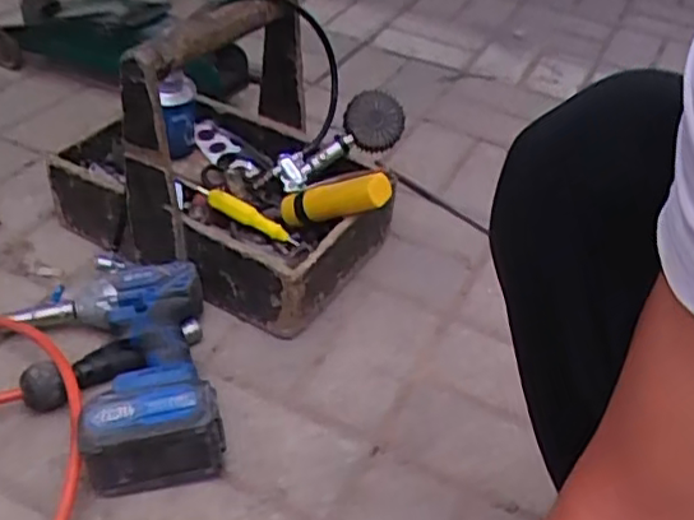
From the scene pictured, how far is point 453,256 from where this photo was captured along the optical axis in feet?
2.948

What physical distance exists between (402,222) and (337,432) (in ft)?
0.981

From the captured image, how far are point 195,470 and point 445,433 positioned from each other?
0.237 metres

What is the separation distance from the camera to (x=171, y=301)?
0.737 m

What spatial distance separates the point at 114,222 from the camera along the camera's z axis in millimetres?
798

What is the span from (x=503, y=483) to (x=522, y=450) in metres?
0.041

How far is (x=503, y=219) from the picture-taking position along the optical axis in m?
0.431

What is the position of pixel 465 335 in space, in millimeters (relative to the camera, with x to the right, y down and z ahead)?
(127, 82, 797)

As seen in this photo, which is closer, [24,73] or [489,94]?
[24,73]

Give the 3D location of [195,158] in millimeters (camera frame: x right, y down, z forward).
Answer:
(-182, -122, 890)

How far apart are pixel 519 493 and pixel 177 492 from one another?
302 mm

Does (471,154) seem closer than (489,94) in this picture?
Yes

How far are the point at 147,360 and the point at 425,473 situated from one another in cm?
28.3

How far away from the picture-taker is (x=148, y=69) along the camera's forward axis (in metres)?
0.615

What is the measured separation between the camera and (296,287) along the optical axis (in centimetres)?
72.3

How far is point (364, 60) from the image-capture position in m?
1.296

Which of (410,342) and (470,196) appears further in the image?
(470,196)

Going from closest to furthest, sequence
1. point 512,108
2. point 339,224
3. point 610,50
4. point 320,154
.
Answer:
point 339,224 → point 320,154 → point 512,108 → point 610,50

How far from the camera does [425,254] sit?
0.891m

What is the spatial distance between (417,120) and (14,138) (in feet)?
1.880

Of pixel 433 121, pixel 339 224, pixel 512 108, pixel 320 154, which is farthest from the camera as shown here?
pixel 512 108

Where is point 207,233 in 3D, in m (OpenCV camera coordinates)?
(-0.141, -0.026, 0.746)

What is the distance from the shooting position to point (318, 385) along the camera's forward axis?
73.4cm
